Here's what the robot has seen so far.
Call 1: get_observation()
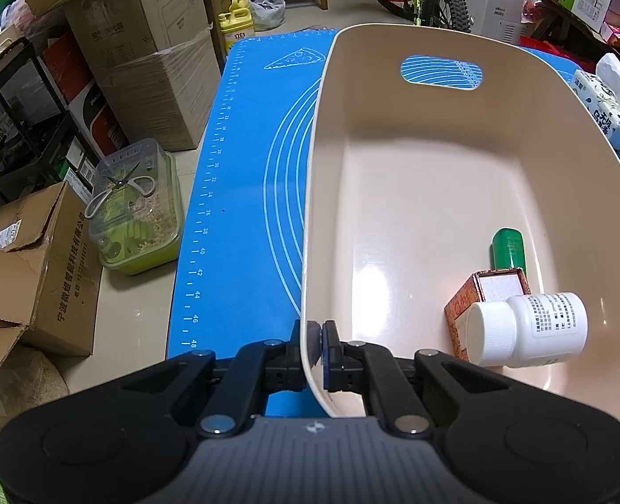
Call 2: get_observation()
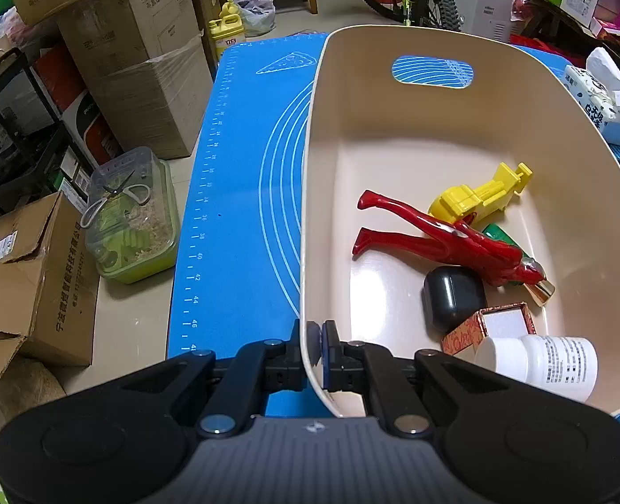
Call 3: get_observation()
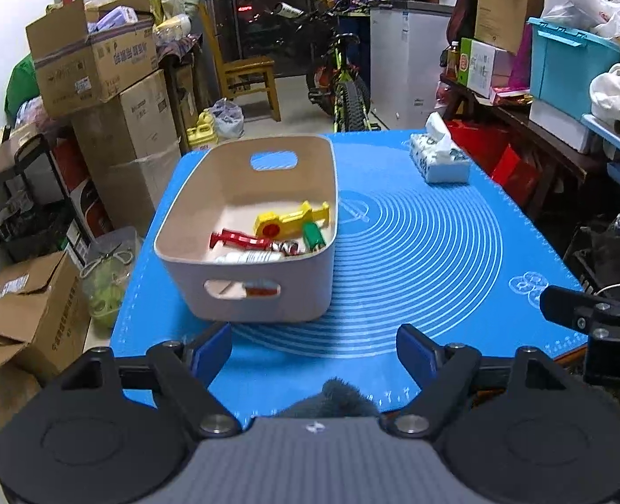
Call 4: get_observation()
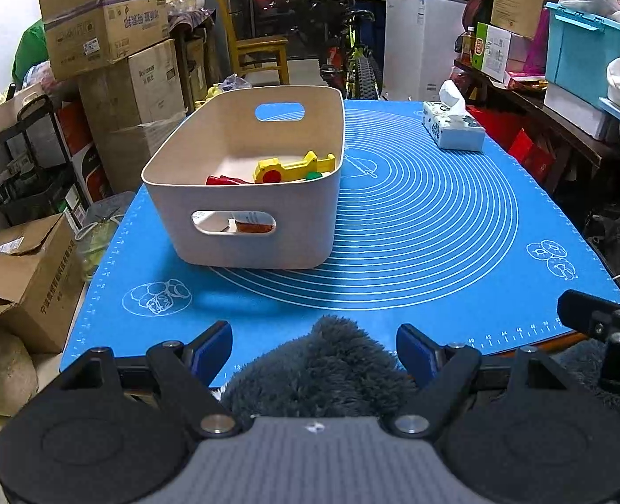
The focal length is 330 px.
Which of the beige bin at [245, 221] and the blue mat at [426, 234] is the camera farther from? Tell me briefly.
The blue mat is more distant.
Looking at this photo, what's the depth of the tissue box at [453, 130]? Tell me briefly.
53.1 centimeters, roughly.
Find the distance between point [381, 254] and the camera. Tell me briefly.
Close to 36.6 centimeters.
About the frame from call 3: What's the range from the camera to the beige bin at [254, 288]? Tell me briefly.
It's about 35.0 centimeters away.
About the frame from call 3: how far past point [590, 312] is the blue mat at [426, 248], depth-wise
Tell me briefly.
Roughly 36.9 centimeters.
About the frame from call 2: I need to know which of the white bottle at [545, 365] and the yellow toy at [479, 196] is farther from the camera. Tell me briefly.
the yellow toy
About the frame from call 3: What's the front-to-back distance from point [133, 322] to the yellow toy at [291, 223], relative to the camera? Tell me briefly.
Looks like 8.9 centimeters.
